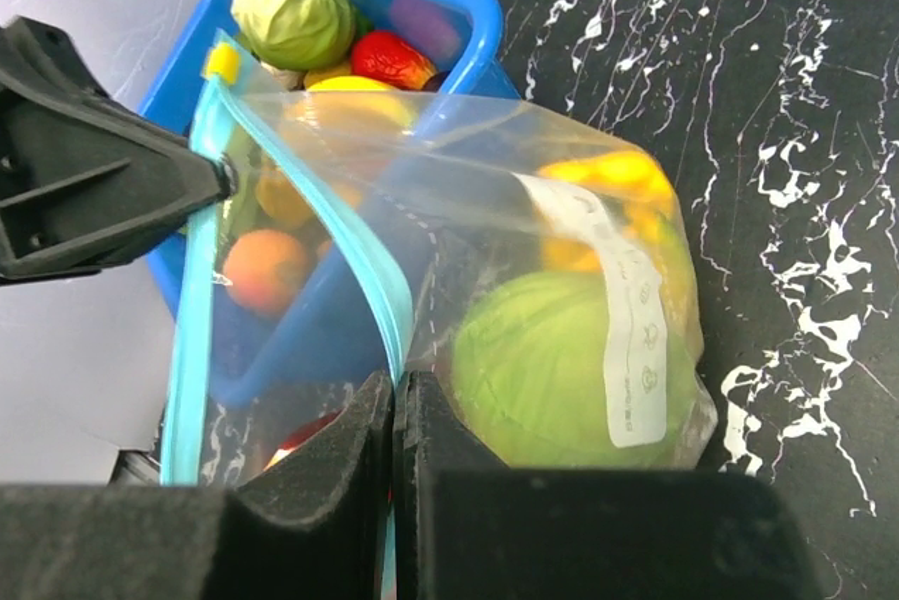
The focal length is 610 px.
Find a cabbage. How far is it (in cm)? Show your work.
Location: (291, 6)
Edge pixels: (234, 19), (354, 19)
Size in the image = 354 - 234 = 120 px
True size ≈ 9.6 cm
Depth = focal length * true size / size in the image = 610 * 9.6 / 120 = 48.8 cm
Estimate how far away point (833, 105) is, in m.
0.337
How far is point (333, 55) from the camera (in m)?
0.513
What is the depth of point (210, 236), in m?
0.208
